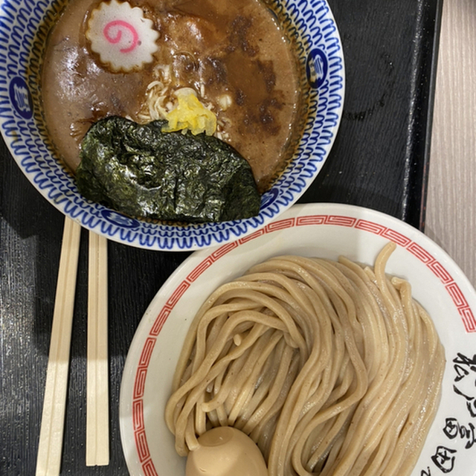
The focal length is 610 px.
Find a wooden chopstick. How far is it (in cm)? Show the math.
Location: (97, 356)
Edges: (97, 236), (97, 463)
Span in the image = 463 − 236 = 227 px
Real span ≈ 13.4 cm
Distance = focal length × real span / span in the image = 610 × 13.4 / 227 = 36.0 cm
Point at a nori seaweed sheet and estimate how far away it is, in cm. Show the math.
Location: (165, 174)
Edges: (80, 155), (259, 193)
Span in the image = √((259 − 80)² + (193 − 155)²) = 183 px
Real span ≈ 9.9 cm
Distance = focal length × real span / span in the image = 610 × 9.9 / 183 = 33.0 cm
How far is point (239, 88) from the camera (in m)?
0.336
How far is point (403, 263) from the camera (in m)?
0.379
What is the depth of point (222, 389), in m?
0.365
